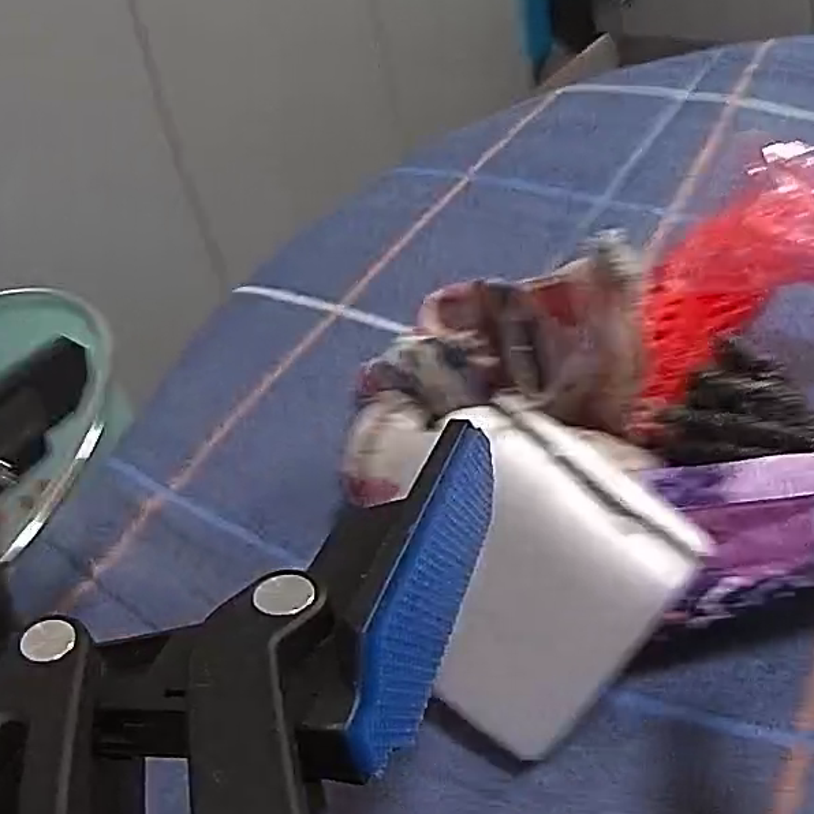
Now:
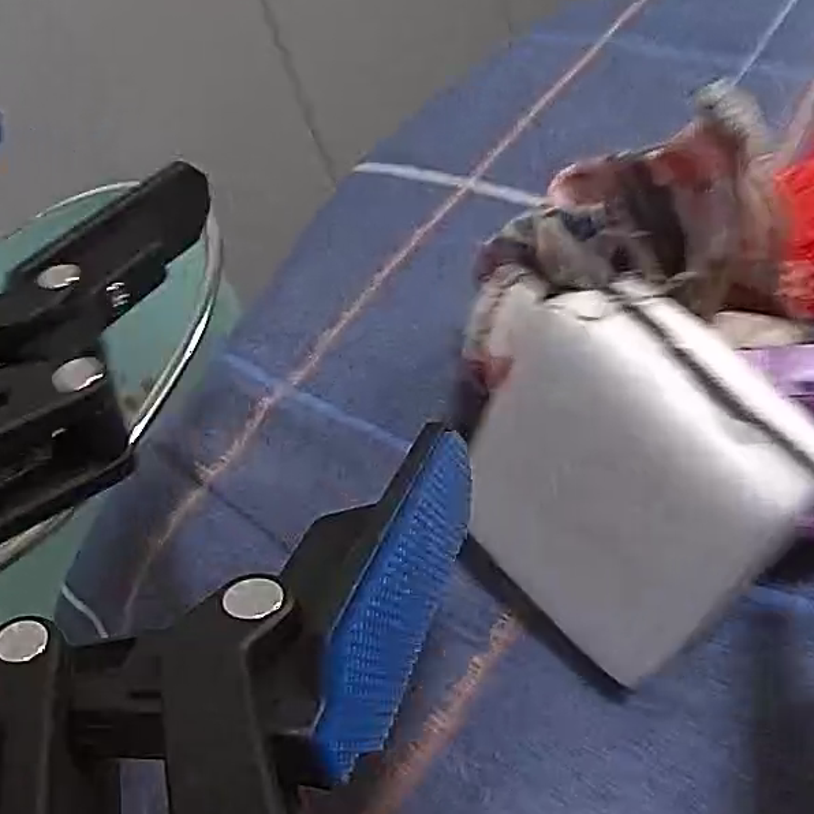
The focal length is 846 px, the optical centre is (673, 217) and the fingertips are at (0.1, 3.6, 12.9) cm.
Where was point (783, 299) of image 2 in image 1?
[624, 422]
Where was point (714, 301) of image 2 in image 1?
[571, 420]
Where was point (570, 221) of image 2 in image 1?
[444, 350]
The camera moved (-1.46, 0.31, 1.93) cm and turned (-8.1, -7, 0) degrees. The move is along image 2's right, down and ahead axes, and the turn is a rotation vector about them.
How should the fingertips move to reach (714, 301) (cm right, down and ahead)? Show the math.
Same point in image 1: (571, 420)
Lens distortion: too large to triangulate
Depth by eye ≈ 18.0 cm
Right of the camera = (x - centre x) · depth / focal length = (714 - 673) · 18.0 / 846 = 0.9 cm
Down from the camera = (y - centre y) · depth / focal length = (301 - 217) · 18.0 / 846 = 1.8 cm
From the fingertips = (right, down, depth) - fingertips = (0.9, 1.8, 18.0) - (0.1, 3.6, 12.9) = (0.8, -1.8, 5.1) cm
Between the fingers? no
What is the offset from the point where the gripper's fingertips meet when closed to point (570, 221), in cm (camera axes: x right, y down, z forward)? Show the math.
Same point in image 1: (444, 350)
Lens distortion: too large to triangulate
Depth by eye ≈ 18.5 cm
Right of the camera = (x - centre x) · depth / focal length = (570 - 673) · 18.5 / 846 = -2.3 cm
Down from the camera = (y - centre y) · depth / focal length = (221 - 217) · 18.5 / 846 = 0.1 cm
From the fingertips = (right, down, depth) - fingertips = (-2.3, 0.1, 18.5) - (0.1, 3.6, 12.9) = (-2.4, -3.5, 5.6) cm
Between the fingers? no
